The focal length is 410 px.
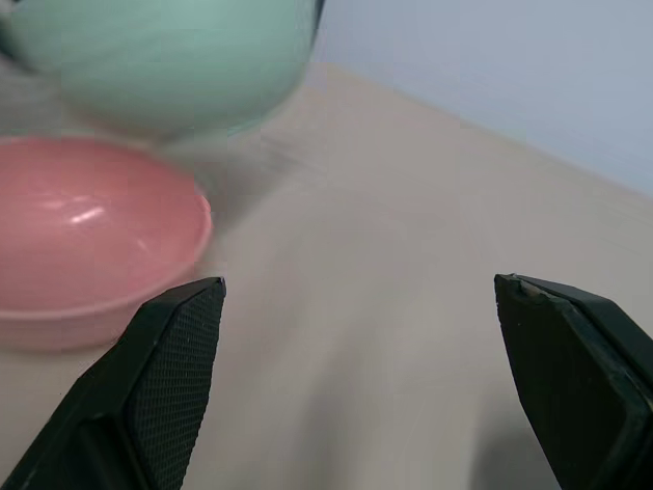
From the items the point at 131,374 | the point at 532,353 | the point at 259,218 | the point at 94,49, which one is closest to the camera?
the point at 131,374

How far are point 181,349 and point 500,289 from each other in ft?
0.239

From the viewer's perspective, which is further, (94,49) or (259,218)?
(259,218)

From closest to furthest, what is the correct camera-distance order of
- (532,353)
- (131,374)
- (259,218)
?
(131,374) < (532,353) < (259,218)

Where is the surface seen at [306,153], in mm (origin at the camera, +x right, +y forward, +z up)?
(-20, 413, 93)

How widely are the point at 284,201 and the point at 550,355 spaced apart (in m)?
0.278

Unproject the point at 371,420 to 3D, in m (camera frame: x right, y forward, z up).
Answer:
(0.023, 0.210, -0.091)

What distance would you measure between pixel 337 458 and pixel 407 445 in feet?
0.125

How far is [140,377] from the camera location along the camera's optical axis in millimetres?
60

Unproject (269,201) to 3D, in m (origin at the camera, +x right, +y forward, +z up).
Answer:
(-0.046, 0.329, 0.035)

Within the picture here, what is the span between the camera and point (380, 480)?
0.190 metres

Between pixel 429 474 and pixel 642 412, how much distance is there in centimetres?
16.7

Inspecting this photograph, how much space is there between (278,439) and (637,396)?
162 millimetres

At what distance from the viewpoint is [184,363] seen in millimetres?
74

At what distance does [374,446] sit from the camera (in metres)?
0.201

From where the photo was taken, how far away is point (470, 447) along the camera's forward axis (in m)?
0.211

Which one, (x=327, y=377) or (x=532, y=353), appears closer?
(x=532, y=353)

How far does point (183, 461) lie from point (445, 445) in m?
0.175

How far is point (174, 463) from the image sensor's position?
69 millimetres

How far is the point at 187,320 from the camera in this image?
7.6 centimetres

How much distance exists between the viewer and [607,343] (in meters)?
0.065

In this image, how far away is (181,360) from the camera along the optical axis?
7.3 cm

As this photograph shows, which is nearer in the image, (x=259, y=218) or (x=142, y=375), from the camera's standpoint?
(x=142, y=375)
